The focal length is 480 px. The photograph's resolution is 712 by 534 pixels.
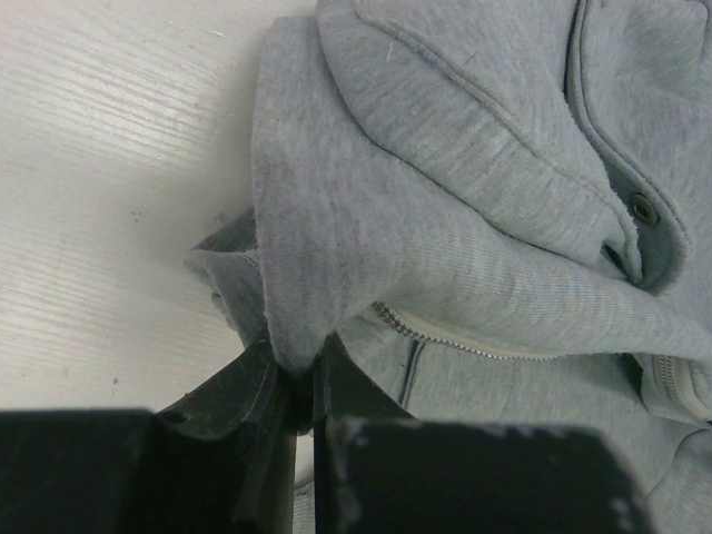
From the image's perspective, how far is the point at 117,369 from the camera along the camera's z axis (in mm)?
233

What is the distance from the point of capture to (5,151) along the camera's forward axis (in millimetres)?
197

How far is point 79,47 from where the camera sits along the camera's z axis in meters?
0.201

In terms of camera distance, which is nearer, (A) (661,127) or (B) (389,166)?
(B) (389,166)

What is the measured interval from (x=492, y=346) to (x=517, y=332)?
0.039ft

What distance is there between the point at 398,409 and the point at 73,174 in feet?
0.649

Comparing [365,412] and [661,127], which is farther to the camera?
[661,127]

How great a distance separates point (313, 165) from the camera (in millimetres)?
159

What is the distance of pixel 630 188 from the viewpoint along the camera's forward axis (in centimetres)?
28.4

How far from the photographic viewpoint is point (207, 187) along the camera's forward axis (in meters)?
0.234

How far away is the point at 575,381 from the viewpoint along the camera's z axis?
311mm

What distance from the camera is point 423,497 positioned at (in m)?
0.031

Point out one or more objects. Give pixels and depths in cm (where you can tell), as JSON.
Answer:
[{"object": "pale zipper teeth", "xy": [442, 337]}, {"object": "fabric", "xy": [297, 334], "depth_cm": 12.7}]

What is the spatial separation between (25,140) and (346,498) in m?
0.232

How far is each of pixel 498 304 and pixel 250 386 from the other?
0.339ft

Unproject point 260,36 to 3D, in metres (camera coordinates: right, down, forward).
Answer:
(-0.046, -0.111, 0.230)

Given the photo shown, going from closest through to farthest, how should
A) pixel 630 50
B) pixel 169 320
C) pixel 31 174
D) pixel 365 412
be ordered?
pixel 365 412, pixel 31 174, pixel 169 320, pixel 630 50

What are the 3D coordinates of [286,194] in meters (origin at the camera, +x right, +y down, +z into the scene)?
(-0.022, -0.023, 0.151)
